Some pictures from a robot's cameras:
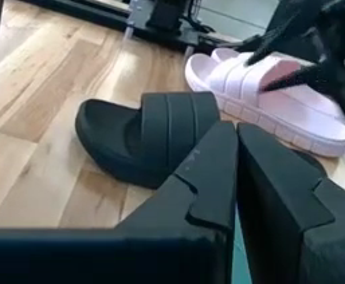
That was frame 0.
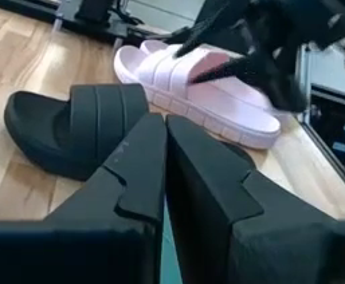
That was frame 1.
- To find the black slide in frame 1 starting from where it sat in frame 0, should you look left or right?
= left
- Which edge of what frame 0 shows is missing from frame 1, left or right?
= left
